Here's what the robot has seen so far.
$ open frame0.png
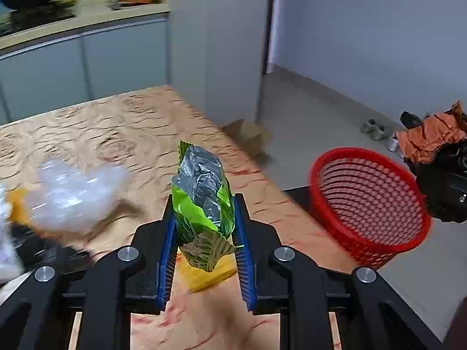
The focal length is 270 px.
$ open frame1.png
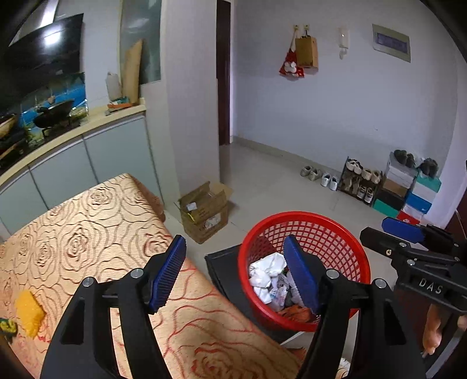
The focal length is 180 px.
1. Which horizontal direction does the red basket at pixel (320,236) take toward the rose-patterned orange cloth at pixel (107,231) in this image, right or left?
Left
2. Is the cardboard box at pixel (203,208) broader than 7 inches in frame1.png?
Yes
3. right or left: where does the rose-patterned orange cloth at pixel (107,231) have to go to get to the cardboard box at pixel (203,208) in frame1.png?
Right
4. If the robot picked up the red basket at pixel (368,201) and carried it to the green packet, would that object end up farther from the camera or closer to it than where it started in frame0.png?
Closer
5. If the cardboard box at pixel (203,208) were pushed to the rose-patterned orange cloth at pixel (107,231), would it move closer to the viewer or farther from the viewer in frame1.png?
Closer
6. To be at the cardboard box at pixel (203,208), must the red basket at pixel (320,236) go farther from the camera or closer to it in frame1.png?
Farther
